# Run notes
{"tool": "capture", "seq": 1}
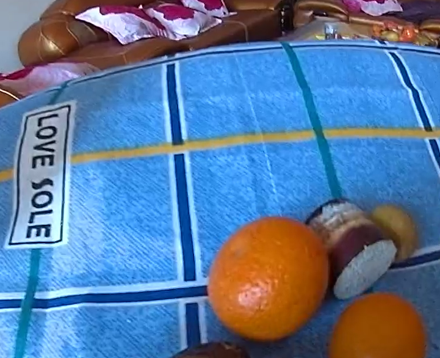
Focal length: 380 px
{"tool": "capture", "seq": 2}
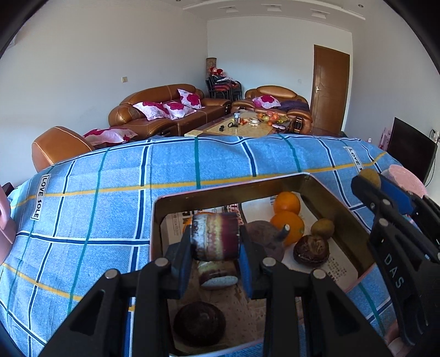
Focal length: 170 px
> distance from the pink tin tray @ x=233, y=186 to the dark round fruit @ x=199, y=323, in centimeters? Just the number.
14.1
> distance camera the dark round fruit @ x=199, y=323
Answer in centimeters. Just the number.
9.0
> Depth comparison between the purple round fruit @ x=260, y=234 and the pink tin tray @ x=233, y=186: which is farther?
pink tin tray
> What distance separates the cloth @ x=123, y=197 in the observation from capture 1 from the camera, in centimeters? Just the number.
18.4
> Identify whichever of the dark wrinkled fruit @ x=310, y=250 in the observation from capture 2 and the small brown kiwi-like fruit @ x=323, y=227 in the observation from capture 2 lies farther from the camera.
small brown kiwi-like fruit
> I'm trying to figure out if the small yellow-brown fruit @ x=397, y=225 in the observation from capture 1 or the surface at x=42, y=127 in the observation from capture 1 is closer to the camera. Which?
small yellow-brown fruit @ x=397, y=225 in the observation from capture 1
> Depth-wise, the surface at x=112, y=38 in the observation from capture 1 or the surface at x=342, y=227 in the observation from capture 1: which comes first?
surface at x=342, y=227 in the observation from capture 1
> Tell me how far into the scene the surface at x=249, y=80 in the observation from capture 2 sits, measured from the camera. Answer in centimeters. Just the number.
335.2
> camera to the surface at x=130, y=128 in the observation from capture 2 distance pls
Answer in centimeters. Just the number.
163.5
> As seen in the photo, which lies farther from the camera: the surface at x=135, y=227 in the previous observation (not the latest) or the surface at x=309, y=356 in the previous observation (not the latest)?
surface at x=135, y=227 in the previous observation (not the latest)
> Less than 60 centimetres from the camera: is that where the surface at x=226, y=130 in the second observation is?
no
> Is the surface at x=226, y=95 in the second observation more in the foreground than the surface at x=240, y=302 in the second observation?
no
